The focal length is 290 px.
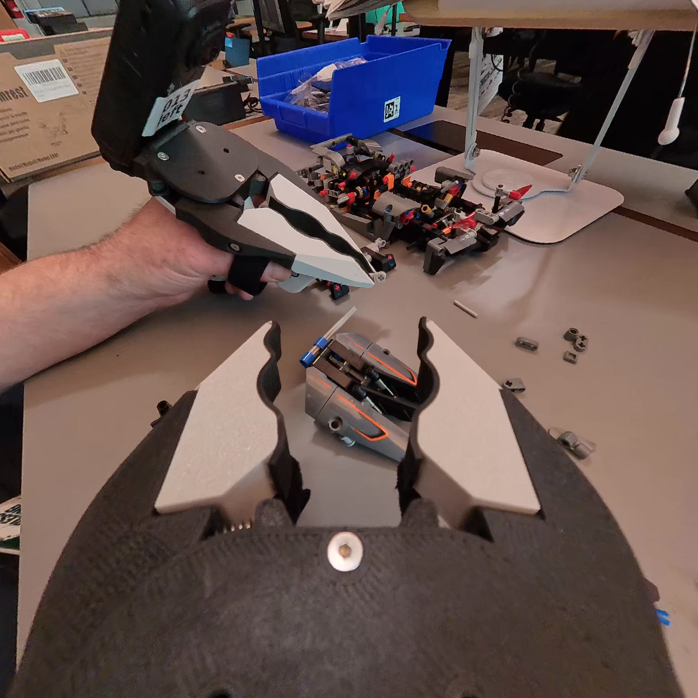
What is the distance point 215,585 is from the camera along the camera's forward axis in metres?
0.045

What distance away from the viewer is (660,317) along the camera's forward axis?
23.6cm

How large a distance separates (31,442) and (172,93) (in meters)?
0.239

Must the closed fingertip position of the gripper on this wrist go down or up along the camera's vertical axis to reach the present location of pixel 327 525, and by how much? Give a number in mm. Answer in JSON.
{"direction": "down", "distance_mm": 112}

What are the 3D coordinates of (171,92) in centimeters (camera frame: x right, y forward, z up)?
(-9.0, 14.8, 13.0)

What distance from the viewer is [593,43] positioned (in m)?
1.332

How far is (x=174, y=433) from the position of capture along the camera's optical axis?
0.246 feet

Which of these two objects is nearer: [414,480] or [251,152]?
[414,480]

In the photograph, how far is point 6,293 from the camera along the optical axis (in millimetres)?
203

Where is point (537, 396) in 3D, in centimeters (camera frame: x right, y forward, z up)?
(13.0, 20.1, -3.2)

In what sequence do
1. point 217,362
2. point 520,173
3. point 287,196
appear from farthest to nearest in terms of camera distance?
1. point 520,173
2. point 217,362
3. point 287,196

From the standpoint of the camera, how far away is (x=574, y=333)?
22.7 centimetres

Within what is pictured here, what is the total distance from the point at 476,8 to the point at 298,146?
33.6 centimetres

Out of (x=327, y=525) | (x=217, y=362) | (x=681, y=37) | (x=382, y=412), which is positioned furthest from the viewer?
(x=681, y=37)

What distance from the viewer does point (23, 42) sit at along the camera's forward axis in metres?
0.421

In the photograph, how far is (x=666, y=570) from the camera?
140 millimetres

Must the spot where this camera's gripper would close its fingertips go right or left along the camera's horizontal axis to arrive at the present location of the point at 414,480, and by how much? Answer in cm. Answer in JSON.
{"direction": "right", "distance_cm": 1.7}

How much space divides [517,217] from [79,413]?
0.424 m

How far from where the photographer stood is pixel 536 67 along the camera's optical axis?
6.487 ft

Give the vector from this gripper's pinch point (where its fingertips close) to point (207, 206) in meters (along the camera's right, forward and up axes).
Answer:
(-0.086, 0.025, 0.071)

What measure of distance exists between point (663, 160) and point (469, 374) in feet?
4.318

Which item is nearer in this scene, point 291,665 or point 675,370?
point 291,665

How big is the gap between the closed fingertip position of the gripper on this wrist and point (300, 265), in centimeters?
7.1

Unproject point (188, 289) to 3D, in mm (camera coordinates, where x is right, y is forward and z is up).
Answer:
(-126, 230, 46)

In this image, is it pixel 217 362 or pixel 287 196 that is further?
pixel 217 362

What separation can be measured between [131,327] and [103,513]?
261mm
